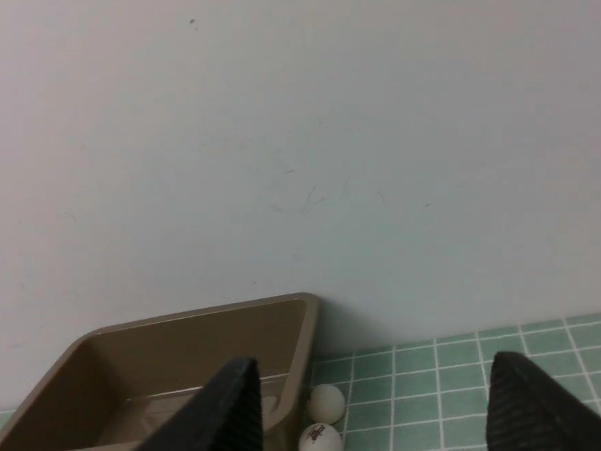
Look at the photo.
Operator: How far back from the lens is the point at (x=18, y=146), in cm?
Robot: About 68.4 centimeters.
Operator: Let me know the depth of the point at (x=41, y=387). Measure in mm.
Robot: About 680 millimeters.
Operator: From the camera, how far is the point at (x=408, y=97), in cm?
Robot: About 59.5 centimeters.
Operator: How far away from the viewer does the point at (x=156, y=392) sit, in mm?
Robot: About 768 millimeters.
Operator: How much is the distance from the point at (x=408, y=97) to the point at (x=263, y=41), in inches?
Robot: About 5.8 inches.
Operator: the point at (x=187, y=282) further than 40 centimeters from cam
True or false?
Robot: True.
